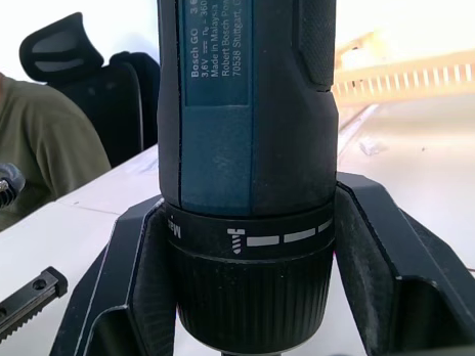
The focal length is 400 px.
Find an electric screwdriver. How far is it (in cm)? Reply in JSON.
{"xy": [247, 10], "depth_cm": 6.7}
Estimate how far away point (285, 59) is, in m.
0.07
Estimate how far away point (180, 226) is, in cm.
7.8
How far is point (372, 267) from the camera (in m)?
0.07
